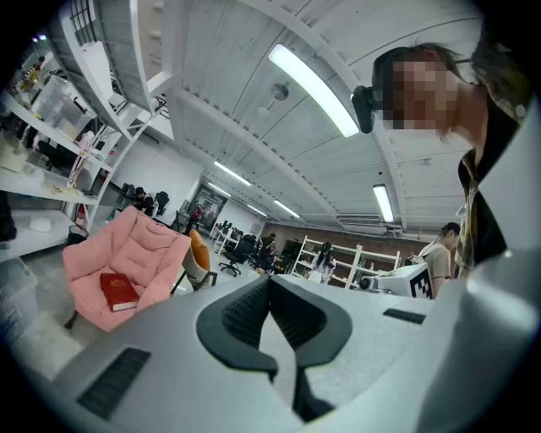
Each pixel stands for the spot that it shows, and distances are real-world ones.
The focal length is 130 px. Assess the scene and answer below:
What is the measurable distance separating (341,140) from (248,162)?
248.4 cm

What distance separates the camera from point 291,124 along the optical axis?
1.794 m

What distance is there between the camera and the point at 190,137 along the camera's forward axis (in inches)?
125.36

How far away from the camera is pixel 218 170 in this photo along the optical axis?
4.595 m

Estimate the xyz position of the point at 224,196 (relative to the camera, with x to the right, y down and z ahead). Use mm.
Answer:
(-1893, -789, 5154)

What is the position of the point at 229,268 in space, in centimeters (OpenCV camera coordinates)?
(-116.8, 154.8, 347.6)

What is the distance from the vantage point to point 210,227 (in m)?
4.876

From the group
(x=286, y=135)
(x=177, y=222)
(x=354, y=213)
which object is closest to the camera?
(x=286, y=135)

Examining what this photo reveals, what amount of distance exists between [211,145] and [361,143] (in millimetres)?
3632

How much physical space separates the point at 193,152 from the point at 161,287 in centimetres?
478.5

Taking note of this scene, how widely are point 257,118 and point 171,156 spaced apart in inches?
164.20

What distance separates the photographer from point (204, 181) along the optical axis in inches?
197.78

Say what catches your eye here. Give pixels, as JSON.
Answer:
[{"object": "book", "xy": [118, 290]}, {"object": "armchair", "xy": [131, 249]}]

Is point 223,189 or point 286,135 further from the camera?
point 223,189

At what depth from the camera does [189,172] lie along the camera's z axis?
450.6cm

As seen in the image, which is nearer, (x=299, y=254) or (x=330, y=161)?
(x=330, y=161)

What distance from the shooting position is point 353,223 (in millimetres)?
3429

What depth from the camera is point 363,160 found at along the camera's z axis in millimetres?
1769
